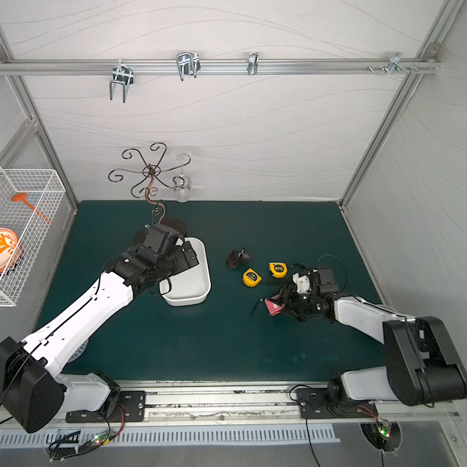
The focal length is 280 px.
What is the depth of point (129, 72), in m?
0.805
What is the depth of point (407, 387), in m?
0.447
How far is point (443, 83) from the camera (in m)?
0.789
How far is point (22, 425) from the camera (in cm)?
40.8
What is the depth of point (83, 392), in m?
0.549
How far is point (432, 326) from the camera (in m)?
0.472
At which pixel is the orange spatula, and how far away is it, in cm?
(21, 197), 80.0 cm
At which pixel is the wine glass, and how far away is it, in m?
(183, 189), 0.981 m
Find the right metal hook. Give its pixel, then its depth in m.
(395, 57), 0.780 m
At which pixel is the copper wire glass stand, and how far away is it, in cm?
(153, 172), 88.3 cm
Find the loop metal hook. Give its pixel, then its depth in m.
(190, 61), 0.773 m
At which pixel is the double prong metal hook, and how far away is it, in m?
(122, 73), 0.795 m
